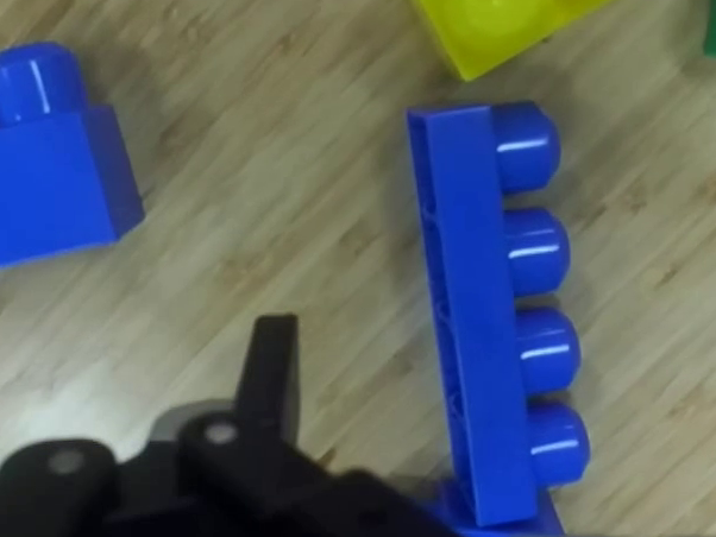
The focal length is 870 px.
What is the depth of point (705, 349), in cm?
27.7
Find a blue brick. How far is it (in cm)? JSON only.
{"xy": [481, 147], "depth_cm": 23.1}
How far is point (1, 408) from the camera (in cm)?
28.3
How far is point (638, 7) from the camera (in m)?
0.254
